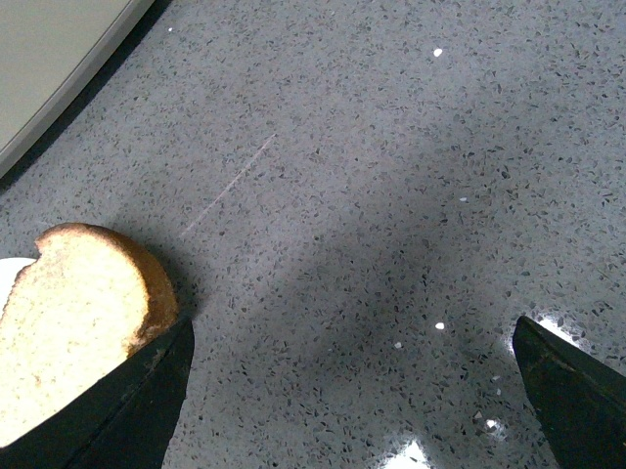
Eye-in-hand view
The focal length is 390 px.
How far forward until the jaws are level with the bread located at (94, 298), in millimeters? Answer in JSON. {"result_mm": 66}
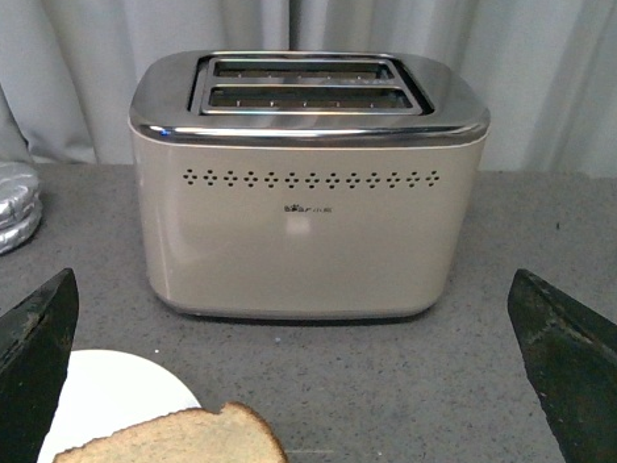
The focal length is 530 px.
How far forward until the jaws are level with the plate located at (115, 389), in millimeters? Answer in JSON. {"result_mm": 166}
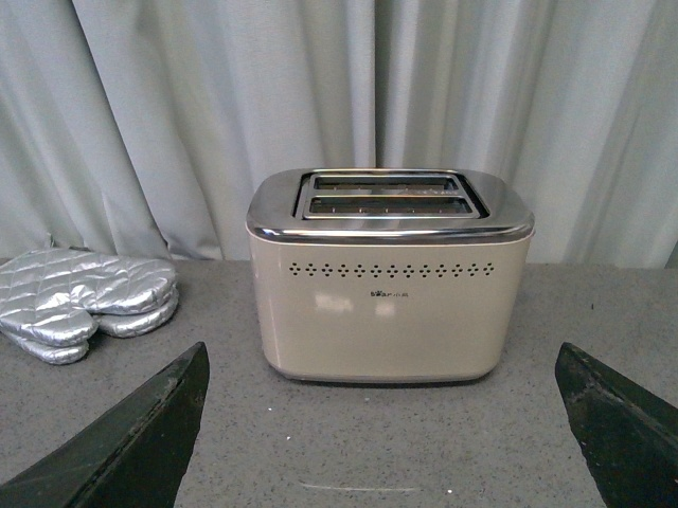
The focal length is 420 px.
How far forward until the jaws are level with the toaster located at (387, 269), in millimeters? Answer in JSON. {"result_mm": 222}
